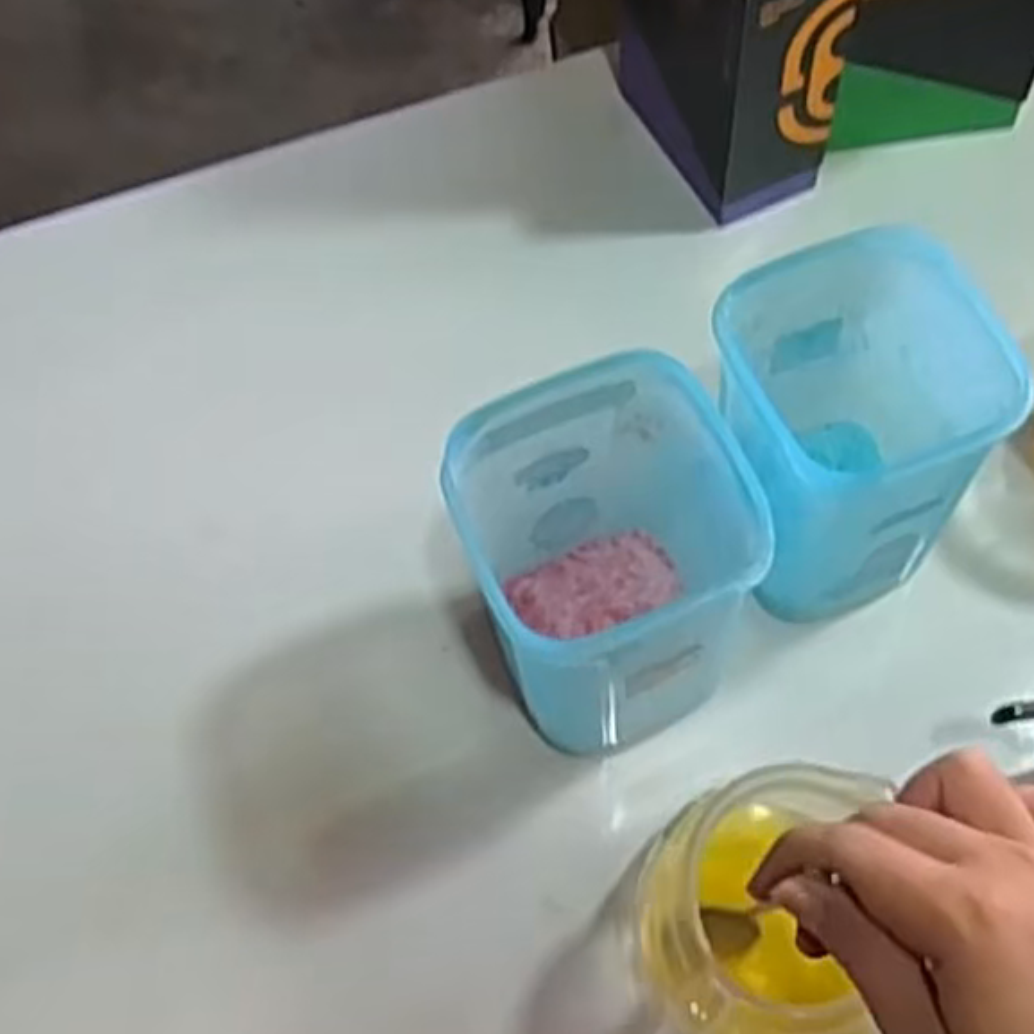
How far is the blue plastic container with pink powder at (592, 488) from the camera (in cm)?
48.2
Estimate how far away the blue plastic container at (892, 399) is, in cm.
51.3
